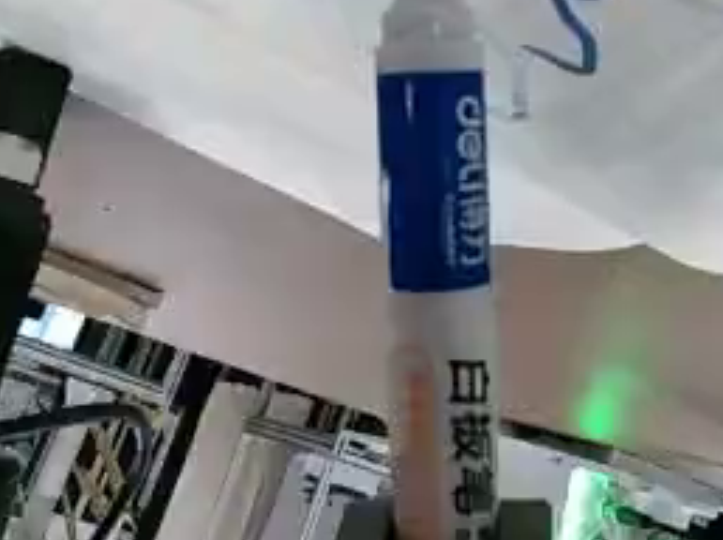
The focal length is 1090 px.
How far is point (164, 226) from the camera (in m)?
0.534
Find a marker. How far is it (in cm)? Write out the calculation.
Pixel: (429, 60)
Edge pixels: (394, 333), (492, 330)
Size in the image = √((492 - 394)² + (333 - 330)²) = 98 px
Actual size ≈ 1.3 cm
Depth = focal length · actual size / size in the image = 1090 · 1.3 / 98 = 14.5 cm
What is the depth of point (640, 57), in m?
0.172
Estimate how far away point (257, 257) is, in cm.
53.8
